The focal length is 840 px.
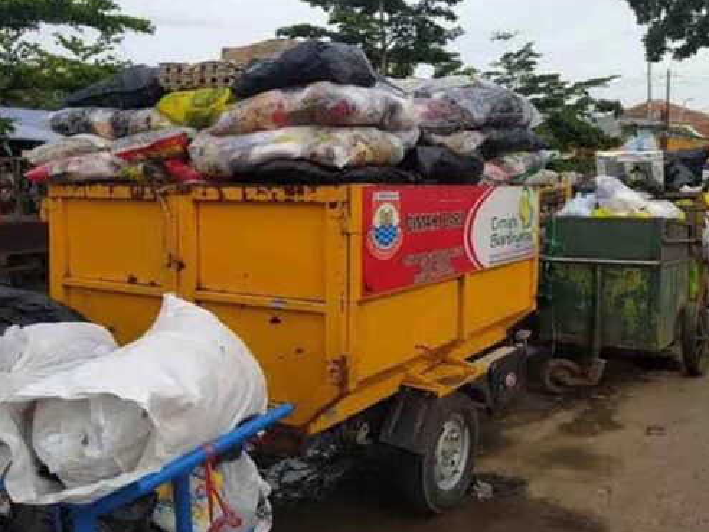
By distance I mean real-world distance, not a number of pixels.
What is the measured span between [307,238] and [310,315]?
319 mm

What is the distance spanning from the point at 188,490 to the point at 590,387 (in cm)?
536

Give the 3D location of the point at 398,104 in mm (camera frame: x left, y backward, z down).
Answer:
(-206, -3965, -759)

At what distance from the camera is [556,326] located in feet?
23.4

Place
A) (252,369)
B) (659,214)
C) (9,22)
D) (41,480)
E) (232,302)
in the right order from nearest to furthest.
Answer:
(41,480) < (252,369) < (232,302) < (659,214) < (9,22)

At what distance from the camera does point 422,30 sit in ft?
56.7

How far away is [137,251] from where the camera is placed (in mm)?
4028

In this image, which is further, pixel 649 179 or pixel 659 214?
pixel 649 179

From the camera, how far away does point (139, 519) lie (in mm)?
2438

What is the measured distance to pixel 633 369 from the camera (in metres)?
7.91

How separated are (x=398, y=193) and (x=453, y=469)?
5.41 ft

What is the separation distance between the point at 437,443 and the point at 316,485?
100 centimetres

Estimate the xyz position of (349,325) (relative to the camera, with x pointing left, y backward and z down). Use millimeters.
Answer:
(21, -3416, 240)

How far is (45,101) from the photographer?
17270 mm

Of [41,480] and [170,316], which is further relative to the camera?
[170,316]

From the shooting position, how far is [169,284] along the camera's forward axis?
3.87 m

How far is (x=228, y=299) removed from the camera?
146 inches

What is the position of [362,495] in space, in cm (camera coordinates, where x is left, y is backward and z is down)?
(-4, -470, 128)

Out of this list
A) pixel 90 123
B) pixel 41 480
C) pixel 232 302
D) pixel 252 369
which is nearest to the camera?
pixel 41 480

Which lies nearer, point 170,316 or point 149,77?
point 170,316

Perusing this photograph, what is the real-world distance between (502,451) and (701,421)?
1710 millimetres

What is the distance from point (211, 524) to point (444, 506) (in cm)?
205

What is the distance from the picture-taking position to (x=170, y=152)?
3.98 m
